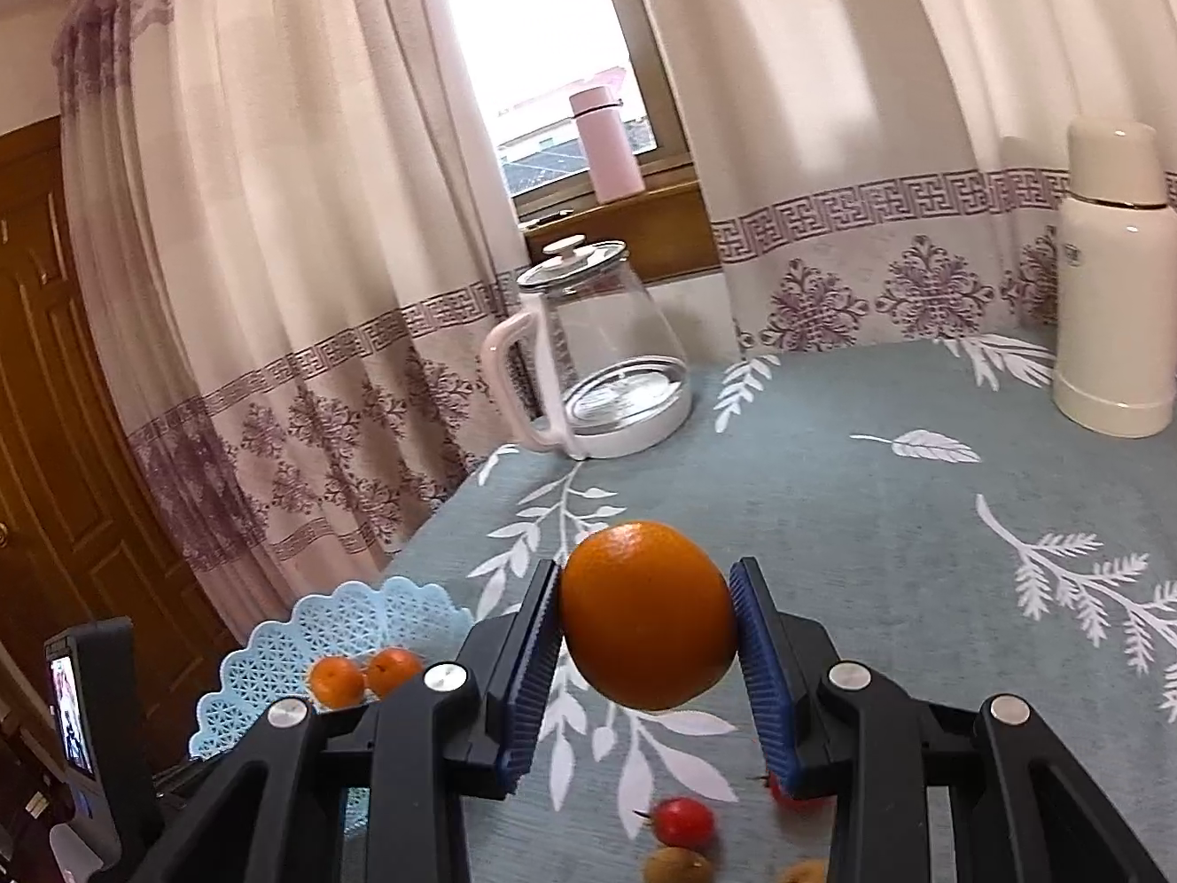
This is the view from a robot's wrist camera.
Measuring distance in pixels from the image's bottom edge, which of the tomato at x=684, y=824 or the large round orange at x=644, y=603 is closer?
the tomato
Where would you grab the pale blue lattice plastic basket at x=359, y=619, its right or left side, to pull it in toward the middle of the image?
right
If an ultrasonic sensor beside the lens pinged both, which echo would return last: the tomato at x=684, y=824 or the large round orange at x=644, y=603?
the tomato
